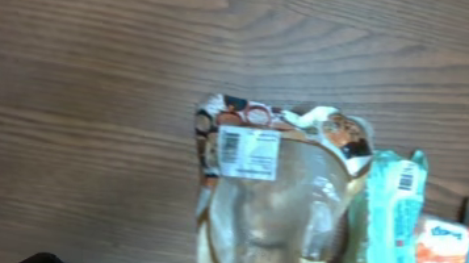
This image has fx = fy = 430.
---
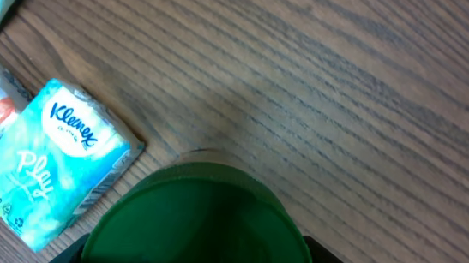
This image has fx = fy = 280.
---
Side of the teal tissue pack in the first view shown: right.
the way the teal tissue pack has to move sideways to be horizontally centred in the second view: right.
